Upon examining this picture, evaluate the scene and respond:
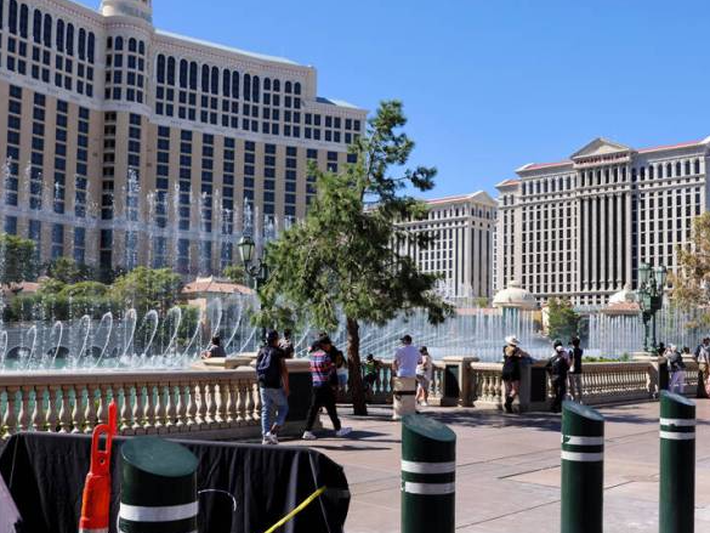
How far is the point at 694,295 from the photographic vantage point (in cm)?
4487

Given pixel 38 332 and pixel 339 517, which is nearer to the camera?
pixel 339 517

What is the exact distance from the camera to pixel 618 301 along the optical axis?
3018 inches

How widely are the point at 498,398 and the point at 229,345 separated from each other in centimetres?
2433

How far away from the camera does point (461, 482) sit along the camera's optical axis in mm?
9492

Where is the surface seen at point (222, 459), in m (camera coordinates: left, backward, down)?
(0.65, -4.22, 0.95)

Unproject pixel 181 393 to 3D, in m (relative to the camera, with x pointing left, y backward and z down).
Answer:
(2.60, -13.06, 1.93)

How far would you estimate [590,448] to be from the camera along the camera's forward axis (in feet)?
17.1

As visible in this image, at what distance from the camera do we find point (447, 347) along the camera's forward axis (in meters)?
44.0

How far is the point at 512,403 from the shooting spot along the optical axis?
18.6m

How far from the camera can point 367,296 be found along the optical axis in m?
16.5

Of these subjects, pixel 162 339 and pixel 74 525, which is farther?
pixel 162 339

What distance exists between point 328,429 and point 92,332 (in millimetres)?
48458

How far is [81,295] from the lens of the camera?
76214 mm

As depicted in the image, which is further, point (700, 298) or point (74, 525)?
point (700, 298)

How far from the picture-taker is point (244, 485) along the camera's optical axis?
162 inches

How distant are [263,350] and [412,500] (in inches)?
361

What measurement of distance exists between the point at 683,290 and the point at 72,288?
53604mm

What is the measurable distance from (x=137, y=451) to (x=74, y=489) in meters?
1.39

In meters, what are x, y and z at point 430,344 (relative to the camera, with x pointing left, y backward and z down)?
(-3.89, -43.99, 4.01)

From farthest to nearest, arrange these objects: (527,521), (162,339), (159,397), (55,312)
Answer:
(55,312)
(162,339)
(159,397)
(527,521)

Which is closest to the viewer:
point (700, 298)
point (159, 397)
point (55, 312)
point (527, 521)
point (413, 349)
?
point (527, 521)

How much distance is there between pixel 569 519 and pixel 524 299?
66734 mm
